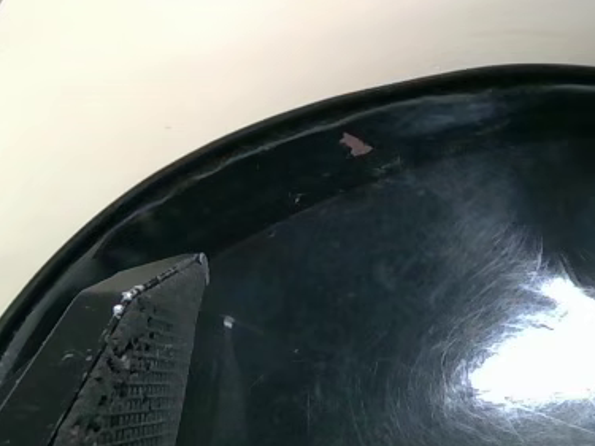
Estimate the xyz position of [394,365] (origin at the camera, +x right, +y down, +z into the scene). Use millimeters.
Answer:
(15, 23, 99)

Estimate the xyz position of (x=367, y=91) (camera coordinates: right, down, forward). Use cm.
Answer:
(1.4, -2.6, 12.4)

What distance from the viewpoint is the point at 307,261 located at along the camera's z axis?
4.59 inches

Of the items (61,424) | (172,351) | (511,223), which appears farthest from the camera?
(511,223)

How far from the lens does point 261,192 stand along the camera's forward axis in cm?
12.3

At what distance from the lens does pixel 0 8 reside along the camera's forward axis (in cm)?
24.6

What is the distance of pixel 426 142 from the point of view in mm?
124

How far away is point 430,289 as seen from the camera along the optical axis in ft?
0.348

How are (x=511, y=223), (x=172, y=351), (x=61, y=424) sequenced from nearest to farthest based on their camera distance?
(x=61, y=424)
(x=172, y=351)
(x=511, y=223)

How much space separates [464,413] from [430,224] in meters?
0.036

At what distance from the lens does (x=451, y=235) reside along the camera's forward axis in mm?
112

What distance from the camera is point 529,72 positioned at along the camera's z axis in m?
0.120

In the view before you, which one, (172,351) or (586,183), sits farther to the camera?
(586,183)

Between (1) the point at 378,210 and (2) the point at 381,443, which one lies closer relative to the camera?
(2) the point at 381,443

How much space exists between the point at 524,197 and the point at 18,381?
0.087 metres

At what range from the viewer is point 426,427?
0.301ft

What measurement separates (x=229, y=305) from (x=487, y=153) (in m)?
0.058

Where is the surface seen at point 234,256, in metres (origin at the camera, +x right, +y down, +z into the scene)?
(-0.012, 0.006, 0.121)

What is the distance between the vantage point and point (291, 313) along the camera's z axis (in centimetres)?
11.0

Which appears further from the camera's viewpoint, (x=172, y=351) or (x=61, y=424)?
(x=172, y=351)

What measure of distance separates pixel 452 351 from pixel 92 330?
0.055m

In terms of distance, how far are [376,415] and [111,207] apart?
0.062 m

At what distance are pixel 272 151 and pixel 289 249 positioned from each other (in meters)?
0.019
